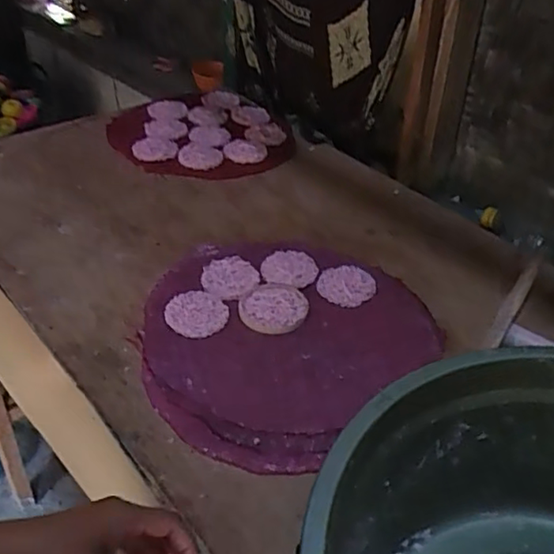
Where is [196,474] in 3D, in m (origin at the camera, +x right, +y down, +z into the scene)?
(-0.078, 0.192, 0.608)

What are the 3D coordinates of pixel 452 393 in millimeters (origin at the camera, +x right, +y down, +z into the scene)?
(142, 94, 506)

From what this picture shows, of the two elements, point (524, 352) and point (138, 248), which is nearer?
point (524, 352)

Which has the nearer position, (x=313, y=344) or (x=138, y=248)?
(x=313, y=344)

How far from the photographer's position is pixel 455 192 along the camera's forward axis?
1240 millimetres

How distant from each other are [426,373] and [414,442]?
5.8 centimetres

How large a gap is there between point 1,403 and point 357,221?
904 millimetres

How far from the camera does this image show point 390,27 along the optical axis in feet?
3.564

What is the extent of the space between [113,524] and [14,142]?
86.4 cm

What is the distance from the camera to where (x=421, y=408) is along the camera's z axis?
49.4cm

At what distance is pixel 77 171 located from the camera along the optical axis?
104.0cm

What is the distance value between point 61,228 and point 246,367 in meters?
0.386

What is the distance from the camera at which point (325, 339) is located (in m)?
0.756

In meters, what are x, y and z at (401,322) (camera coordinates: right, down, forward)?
(0.155, 0.056, 0.777)

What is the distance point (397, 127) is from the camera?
121.1 cm

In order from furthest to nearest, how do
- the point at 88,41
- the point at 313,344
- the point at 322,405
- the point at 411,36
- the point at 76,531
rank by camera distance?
1. the point at 88,41
2. the point at 411,36
3. the point at 313,344
4. the point at 322,405
5. the point at 76,531

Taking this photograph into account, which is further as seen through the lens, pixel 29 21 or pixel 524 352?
pixel 29 21

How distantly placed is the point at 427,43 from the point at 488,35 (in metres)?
0.112

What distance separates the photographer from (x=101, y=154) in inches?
42.40

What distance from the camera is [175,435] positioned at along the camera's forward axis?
633mm

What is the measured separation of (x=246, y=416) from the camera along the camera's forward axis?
0.647 m

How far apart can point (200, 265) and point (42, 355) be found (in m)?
0.260

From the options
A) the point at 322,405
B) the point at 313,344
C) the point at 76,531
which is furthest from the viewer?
the point at 313,344
